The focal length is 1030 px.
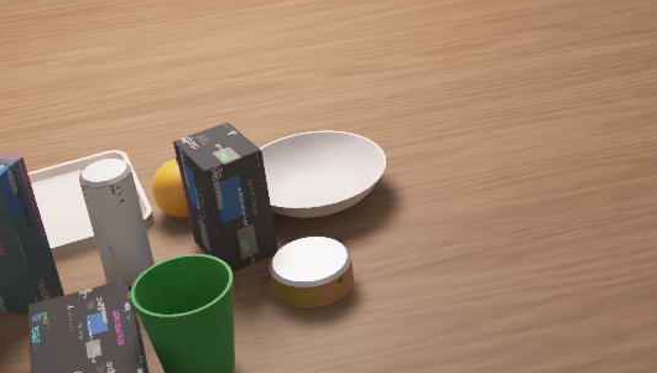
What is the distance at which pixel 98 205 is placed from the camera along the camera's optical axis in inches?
41.71

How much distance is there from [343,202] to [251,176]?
4.71 inches

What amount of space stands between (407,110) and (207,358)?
55.9 cm

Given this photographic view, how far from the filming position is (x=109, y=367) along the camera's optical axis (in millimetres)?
915

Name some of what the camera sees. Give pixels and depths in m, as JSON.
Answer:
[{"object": "can", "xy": [312, 273], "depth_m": 1.042}, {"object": "cup", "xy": [191, 336], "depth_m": 0.919}]

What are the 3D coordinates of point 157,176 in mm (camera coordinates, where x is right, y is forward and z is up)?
(-196, 1199, 12)

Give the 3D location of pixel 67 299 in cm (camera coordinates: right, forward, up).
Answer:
(-25.0, 100.8, -10.8)

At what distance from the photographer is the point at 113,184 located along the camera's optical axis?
1.049m

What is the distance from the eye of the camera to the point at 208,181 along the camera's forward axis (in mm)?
1055

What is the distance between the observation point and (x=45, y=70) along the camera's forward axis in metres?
1.642

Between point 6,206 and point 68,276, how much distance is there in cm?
15.5

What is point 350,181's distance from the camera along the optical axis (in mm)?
1242

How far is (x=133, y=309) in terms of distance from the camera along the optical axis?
983mm

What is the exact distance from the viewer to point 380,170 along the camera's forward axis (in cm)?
120.0

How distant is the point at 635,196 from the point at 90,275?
2.009 feet
